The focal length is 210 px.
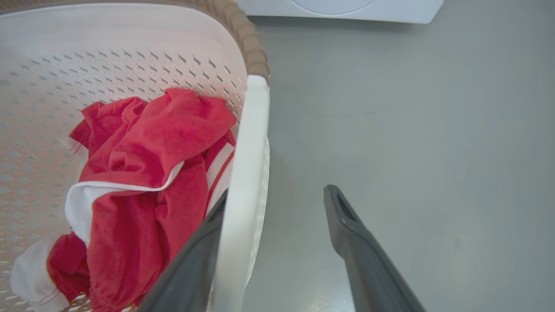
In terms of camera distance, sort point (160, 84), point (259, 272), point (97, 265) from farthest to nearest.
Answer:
point (259, 272) > point (160, 84) > point (97, 265)

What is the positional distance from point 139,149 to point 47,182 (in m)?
0.172

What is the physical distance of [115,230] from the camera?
0.149 meters

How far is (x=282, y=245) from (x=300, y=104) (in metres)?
0.161

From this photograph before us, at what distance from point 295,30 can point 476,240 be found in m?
0.301

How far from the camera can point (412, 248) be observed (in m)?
0.211

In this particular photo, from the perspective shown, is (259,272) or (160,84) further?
(259,272)

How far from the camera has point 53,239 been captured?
0.162 meters

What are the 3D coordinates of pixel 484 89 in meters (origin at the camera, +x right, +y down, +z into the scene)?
(0.224, -0.072, 0.223)

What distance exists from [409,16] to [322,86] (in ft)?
0.354

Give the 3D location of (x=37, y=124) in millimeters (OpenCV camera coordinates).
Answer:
(-247, -33, 209)

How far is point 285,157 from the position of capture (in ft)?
0.805

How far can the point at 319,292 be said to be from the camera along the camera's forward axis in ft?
0.718

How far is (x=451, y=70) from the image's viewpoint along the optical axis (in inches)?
9.12

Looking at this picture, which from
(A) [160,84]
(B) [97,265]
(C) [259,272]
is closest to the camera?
(B) [97,265]

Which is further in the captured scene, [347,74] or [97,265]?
[347,74]

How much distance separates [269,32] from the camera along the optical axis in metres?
0.270

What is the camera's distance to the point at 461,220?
20.7 centimetres

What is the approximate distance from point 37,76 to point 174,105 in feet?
0.433

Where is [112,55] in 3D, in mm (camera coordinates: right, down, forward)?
(-127, -78, 162)

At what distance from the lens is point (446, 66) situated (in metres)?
0.233

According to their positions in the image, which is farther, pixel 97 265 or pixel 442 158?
pixel 442 158

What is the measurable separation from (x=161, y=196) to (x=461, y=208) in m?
0.278
